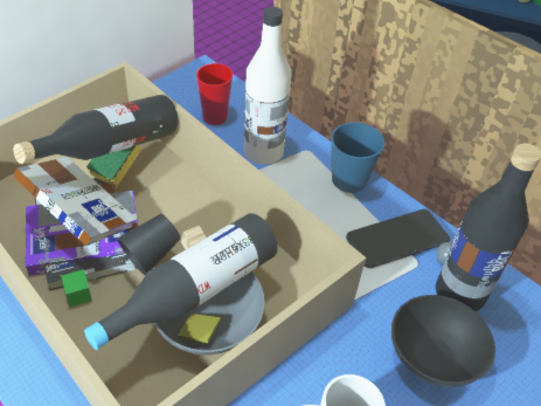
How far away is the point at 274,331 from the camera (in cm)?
85.6

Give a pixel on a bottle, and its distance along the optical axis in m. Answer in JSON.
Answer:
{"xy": [268, 95], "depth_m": 1.086}

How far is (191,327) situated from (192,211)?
0.240 meters

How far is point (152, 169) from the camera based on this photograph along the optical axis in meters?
1.183

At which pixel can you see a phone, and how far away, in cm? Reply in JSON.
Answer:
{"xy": [397, 238], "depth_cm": 110.0}

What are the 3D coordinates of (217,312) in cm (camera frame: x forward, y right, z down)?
(98.7, -8.0, 16.7)

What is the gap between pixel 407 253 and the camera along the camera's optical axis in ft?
3.546

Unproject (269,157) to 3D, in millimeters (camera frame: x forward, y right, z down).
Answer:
(1198, -3, -84)

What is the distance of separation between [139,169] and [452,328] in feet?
1.941

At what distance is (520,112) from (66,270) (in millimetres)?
830

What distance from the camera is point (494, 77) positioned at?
3.936 ft

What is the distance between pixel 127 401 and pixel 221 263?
231mm

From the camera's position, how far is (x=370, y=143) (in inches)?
45.51

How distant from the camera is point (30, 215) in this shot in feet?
3.467

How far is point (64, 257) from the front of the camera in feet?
3.298

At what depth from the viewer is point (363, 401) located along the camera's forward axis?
857 millimetres
